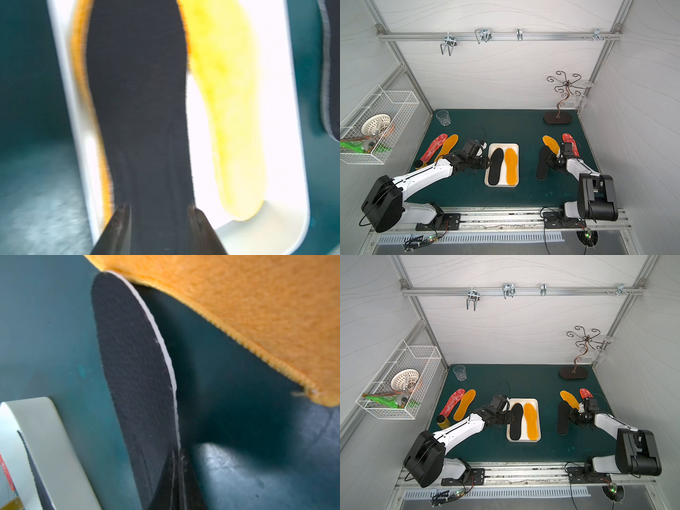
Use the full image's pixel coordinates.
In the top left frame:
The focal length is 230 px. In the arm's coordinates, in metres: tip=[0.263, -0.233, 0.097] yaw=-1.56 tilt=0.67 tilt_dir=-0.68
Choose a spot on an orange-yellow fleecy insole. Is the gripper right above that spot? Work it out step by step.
Orange-yellow fleecy insole: at (81, 37)
Where the gripper would land: (115, 175)
Gap right in the picture: about -0.023 m
Gap up in the picture: about 0.086 m
Picture right, in the arm's axes = (cos(yaw), sin(yaw)) = (cos(-1.56), sin(-1.56)) = (0.011, -1.000)
Picture up, in the arm's axes = (-sin(yaw), cos(yaw)) = (1.000, 0.011)
Move = gap right * picture right + gap up * picture up = -0.023 * (0.011, -1.000) + 0.086 * (1.000, 0.011) = (0.086, 0.024) m
Goal = tip + move = (0.263, -0.233) + (0.086, 0.024) = (0.349, -0.209) m
Distance to move = sqrt(0.086^2 + 0.024^2) = 0.089 m
Lined up (within 0.02 m)? 0.089 >= 0.02, so no
